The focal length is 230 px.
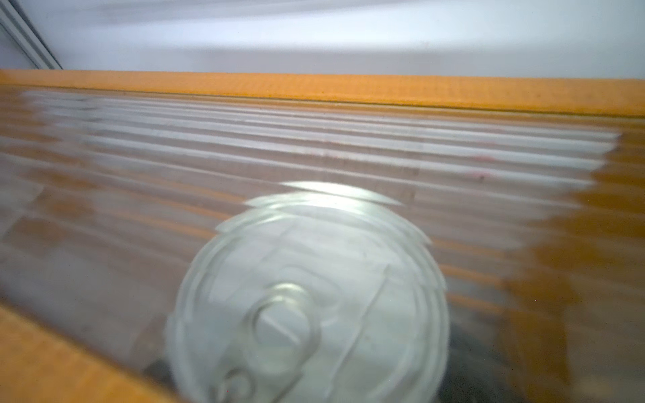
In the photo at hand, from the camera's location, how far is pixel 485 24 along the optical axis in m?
0.24

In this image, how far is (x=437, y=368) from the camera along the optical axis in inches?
3.23

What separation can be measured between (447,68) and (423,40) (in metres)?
0.04

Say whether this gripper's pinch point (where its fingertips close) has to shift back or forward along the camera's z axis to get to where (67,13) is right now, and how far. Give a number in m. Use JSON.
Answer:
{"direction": "forward", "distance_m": 0.292}

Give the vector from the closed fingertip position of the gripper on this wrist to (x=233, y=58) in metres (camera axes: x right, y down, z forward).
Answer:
(-0.141, -0.249, 0.254)

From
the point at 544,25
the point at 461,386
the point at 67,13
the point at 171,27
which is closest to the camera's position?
the point at 461,386

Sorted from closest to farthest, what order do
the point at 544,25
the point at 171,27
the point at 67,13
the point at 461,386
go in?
the point at 461,386 → the point at 544,25 → the point at 171,27 → the point at 67,13

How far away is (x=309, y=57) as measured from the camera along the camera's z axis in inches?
12.51

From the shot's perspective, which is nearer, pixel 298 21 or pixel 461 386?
pixel 461 386

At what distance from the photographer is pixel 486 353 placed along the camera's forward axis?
0.07 metres

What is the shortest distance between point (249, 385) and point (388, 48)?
32.9 centimetres

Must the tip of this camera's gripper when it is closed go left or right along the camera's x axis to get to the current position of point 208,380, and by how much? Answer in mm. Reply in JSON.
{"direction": "left", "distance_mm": 43}

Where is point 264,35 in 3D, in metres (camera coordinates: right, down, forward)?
(-0.084, -0.210, 0.317)

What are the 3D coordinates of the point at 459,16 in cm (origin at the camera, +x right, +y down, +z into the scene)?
(14.8, -18.3, 24.7)

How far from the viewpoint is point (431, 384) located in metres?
0.07

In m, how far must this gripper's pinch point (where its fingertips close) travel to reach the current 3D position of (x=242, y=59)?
0.37

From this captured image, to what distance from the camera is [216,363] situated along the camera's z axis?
0.09 meters

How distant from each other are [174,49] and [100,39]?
6.27 inches

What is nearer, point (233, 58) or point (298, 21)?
point (298, 21)

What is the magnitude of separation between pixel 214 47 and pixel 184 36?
0.05m

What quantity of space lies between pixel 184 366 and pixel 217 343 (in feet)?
0.06

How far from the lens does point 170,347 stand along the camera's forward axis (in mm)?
80

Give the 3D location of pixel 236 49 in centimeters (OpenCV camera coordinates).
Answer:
(-13.2, -20.5, 33.9)

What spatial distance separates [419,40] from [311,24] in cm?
13.6

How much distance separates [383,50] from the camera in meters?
0.29

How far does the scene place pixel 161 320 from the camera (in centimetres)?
8.8

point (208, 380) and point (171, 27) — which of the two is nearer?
point (208, 380)
